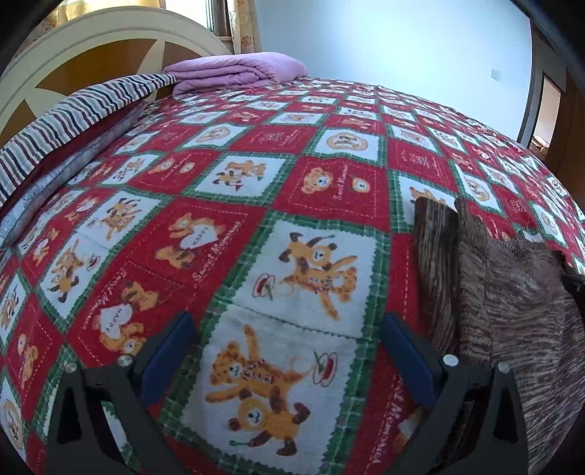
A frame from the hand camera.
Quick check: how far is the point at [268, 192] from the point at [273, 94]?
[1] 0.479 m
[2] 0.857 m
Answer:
1
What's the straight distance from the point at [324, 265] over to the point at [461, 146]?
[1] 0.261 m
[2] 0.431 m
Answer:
2
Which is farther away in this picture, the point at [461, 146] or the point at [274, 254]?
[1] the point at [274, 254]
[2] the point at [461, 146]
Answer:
2
